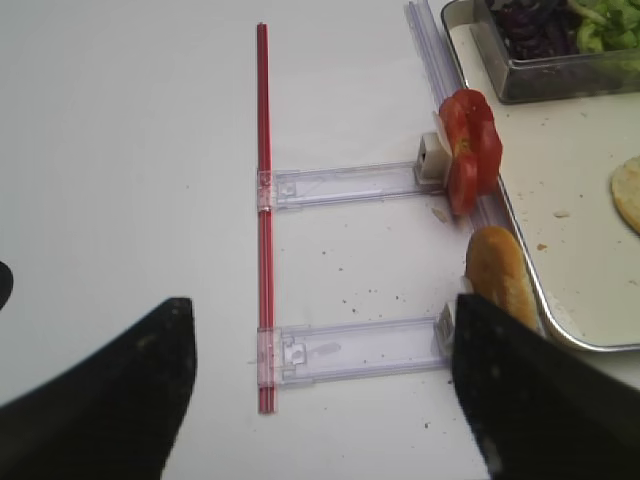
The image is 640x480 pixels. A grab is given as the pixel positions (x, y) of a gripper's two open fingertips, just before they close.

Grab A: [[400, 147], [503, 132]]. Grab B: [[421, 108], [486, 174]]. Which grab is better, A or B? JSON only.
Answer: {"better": "A", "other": "finger_hits_object"}

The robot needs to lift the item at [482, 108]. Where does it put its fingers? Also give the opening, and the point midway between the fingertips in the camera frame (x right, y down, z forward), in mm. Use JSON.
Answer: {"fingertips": [[403, 159], [508, 142]], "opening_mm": 80, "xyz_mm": [102, -50, 371]}

